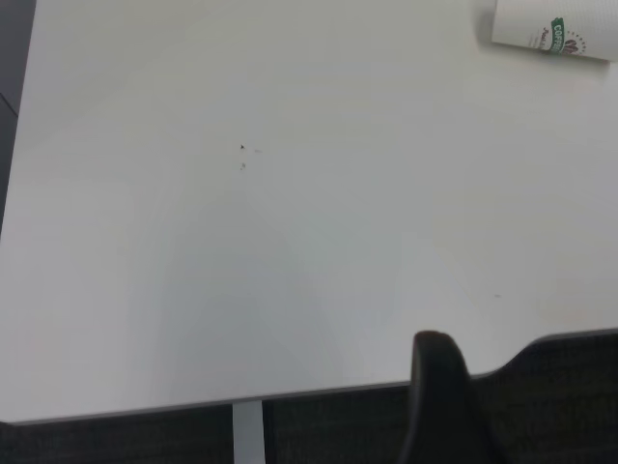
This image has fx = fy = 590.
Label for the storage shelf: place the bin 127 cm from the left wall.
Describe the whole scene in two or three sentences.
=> A mostly bare white tabletop fills the view, with a white paper cup with a printed logo lying partly out of frame. A few small dark specks mark the surface. Dark gripper parts show at the bottom edge, with a dark floor beyond the table.
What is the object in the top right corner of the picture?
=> It is a white paper cup with a coffee logo printed on it.
In terms of distance to the camera, which is greater: the spot at pixel (548, 349) or the cup at (556, 29)? Tell me briefly.
=> I think the spot at pixel (548, 349).
For this image, is the camera closer to the spot at pixel (90, 40) or not, when compared with the spot at pixel (384, 257)? Write 1 for yes and 0 for no.
=> 0
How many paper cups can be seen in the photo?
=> There is one paper cup.
Tell me the distance between the camera and the spot at pixel (587, 36). Round it. Tell me briefly.
=> It's about 56 cm away.
At what distance from the camera does the spot at pixel (456, 317) appear? Round it. Tell me briefly.
=> It's 49 cm away.
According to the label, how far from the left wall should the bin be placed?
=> 127 cm
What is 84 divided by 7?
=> 84 divided by 7 is 12.
